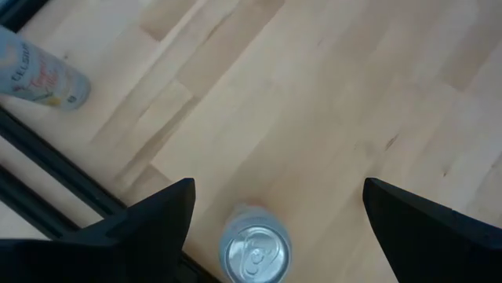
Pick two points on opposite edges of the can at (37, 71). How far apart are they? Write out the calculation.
True size ≈ 5.3 cm
Edges: (22, 98), (48, 54)
Apparent size = √((48 - 22)² + (98 - 54)²) = 51 px
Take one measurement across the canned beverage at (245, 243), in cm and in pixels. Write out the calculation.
True size ≈ 6.0 cm
Edges: (220, 243), (290, 243)
Apparent size = 290 - 220 = 70 px
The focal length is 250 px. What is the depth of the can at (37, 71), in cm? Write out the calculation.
Distance from the camera = focal length × true size / apparent size = 250 × 5.3 / 51 = 26.0 cm
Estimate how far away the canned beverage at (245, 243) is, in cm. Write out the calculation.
Distance from the camera = focal length × true size / apparent size = 250 × 6.0 / 70 = 21.4 cm
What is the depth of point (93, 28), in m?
0.334
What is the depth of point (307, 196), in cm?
33.9
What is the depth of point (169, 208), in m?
0.083
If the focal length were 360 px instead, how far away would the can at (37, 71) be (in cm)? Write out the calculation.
Distance from the camera = focal length × true size / apparent size = 360 × 5.3 / 51 = 37.4 cm
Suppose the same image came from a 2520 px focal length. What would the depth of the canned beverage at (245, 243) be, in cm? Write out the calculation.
Distance from the camera = focal length × true size / apparent size = 2520 × 6.0 / 70 = 216.0 cm
